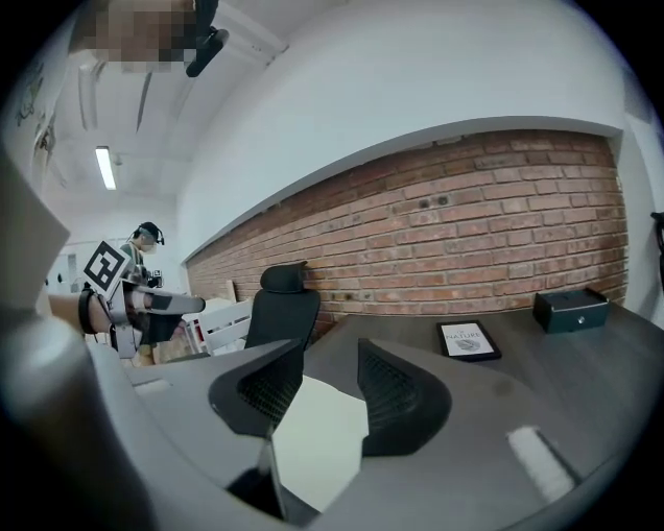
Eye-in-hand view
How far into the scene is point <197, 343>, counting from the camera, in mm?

Around 939 mm.

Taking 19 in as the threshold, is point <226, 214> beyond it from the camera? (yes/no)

Yes.

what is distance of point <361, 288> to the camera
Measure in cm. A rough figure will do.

Around 71 cm.

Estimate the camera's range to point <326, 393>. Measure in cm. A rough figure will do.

Around 29 cm.

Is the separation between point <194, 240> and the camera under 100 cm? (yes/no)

No.

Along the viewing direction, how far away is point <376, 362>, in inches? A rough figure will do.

Around 3 in.

